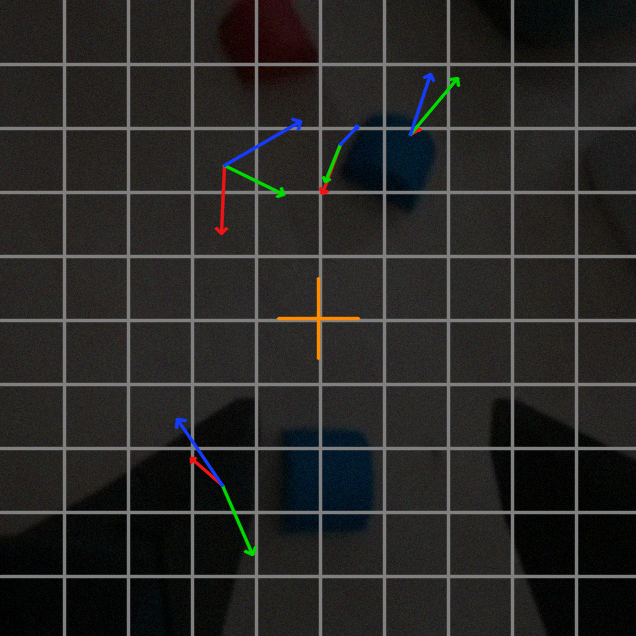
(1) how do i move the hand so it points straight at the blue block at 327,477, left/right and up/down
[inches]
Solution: 0.3 inches left and 2.5 inches down
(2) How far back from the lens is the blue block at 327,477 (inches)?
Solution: approx. 7.7 inches
